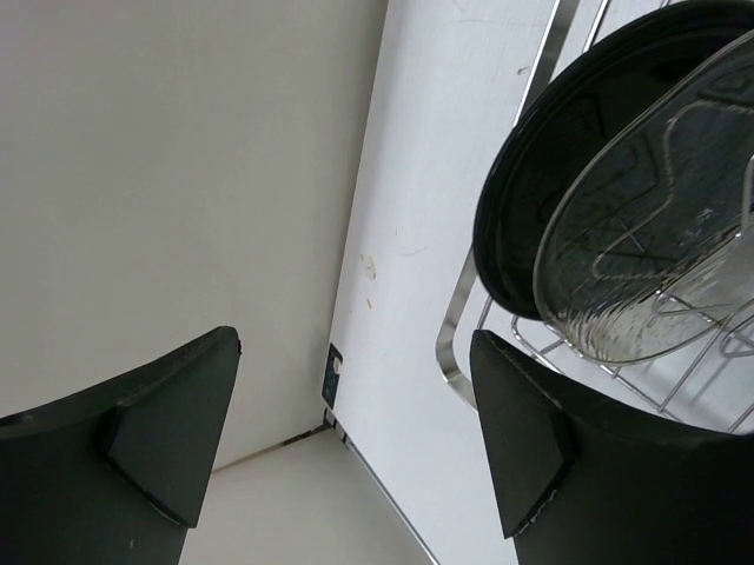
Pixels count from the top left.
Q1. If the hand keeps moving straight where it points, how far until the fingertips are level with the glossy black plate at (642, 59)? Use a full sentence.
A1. To be level with the glossy black plate at (642, 59), the gripper must still advance 7.9 centimetres.

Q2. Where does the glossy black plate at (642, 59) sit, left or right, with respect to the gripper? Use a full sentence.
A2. For alignment with the glossy black plate at (642, 59), the direction of travel is right.

